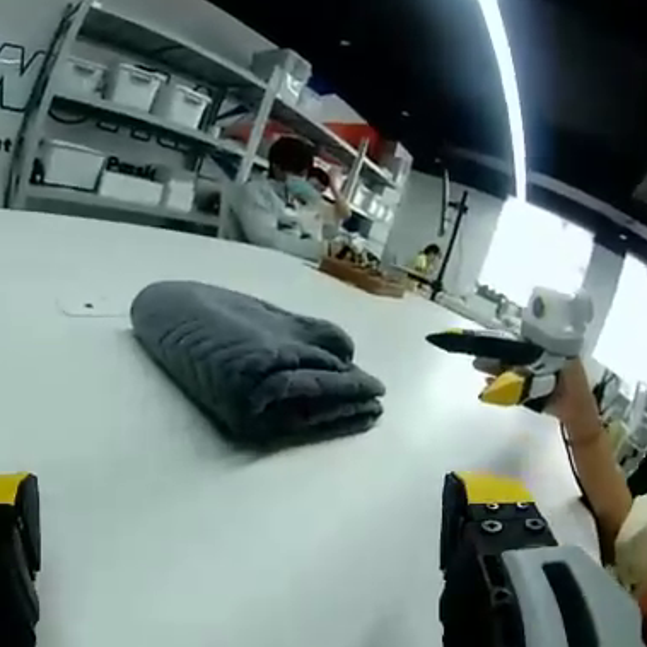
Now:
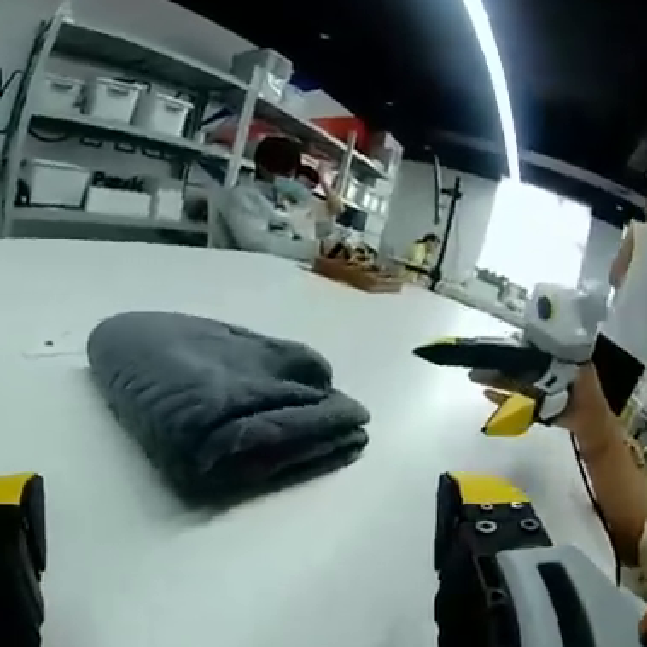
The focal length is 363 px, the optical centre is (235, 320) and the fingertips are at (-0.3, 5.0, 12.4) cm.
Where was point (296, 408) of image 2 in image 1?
[327, 372]
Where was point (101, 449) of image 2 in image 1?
[144, 402]
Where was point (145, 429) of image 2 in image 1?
[200, 377]
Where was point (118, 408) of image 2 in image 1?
[166, 363]
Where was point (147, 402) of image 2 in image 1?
[203, 352]
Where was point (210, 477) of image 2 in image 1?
[260, 420]
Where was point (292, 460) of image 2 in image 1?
[323, 416]
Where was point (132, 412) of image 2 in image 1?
[184, 363]
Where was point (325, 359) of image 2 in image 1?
[348, 336]
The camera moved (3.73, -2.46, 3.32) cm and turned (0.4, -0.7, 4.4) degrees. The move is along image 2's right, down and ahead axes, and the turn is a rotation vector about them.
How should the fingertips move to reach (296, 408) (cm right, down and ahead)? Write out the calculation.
Match in image 1: (327, 372)
Lens distortion: small
With the camera's turn undone = (327, 372) rotated by (-0.4, 0.7, -4.4) degrees = (336, 367)
Parallax in y = 367 - 408 = -41 px
Pixels from centre = 367 - 320 = 47 px
Depth = (focal length × move down - pixels from centre × move ahead) / parallax = (363 × (-2.46) - 47 × 3.32) / (-41) = (-892.98 - 156.04) / (-41) = -1049.02 / (-41) = 25.6 cm
Right of the camera ≈ 4.4 cm
Down from the camera ≈ 6.4 cm
From the fingertips = (right, down, depth) - fingertips = (4.4, 6.4, 25.6) - (-0.3, 5.0, 12.4) = (4.7, 1.4, 13.2) cm
Between the fingers? no
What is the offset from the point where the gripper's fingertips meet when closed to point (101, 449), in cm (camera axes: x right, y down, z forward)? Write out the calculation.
Match in image 1: (144, 402)
Lens distortion: too large to triangulate
Depth ≈ 22.7 cm
Right of the camera ≈ -9.3 cm
Down from the camera ≈ 8.9 cm
From the fingertips = (right, down, depth) - fingertips = (-9.3, 8.9, 22.7) - (-0.3, 5.0, 12.4) = (-9.0, 3.9, 10.3) cm
Between the fingers? no
